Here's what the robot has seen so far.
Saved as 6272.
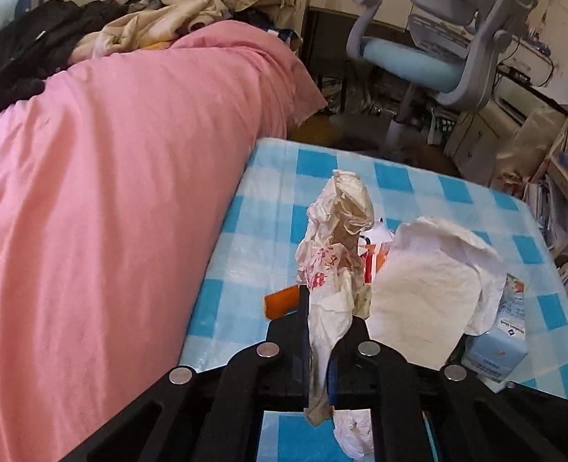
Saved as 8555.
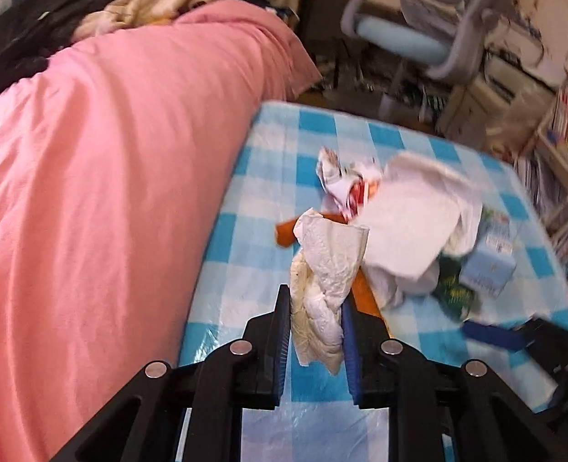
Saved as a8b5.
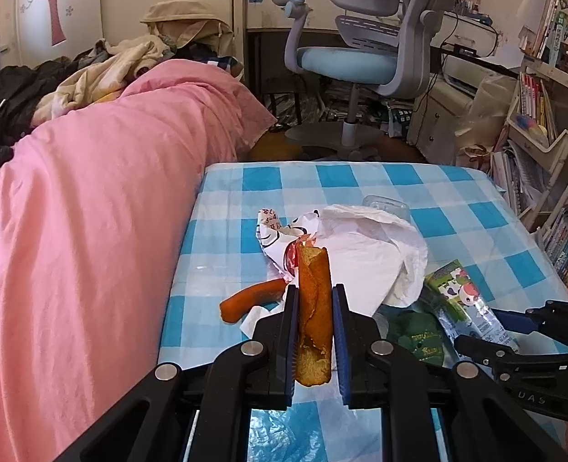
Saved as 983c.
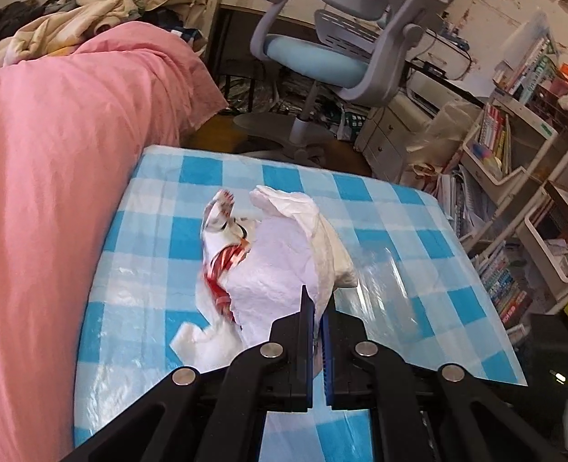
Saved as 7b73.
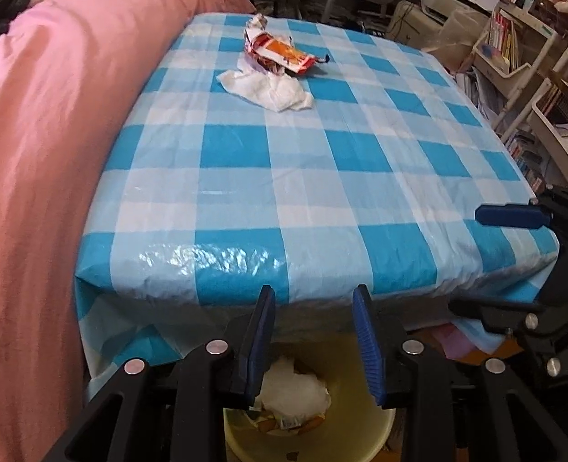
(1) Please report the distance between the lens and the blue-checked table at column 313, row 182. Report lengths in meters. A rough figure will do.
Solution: 0.22 m
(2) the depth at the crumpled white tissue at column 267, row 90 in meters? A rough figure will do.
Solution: 0.27 m
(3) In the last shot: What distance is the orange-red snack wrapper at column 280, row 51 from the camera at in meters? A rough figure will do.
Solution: 0.30 m
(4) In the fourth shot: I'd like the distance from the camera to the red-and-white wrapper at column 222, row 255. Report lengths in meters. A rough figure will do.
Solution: 0.24 m
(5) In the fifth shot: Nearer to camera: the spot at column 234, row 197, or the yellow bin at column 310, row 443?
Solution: the spot at column 234, row 197
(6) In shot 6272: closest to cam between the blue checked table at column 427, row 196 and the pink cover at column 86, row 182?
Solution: the pink cover
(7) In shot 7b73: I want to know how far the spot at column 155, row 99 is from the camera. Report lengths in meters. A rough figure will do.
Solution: 0.24 m
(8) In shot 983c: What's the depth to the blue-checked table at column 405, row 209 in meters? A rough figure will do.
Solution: 0.43 m
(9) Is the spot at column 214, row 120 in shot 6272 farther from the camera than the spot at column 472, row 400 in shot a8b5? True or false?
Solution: true
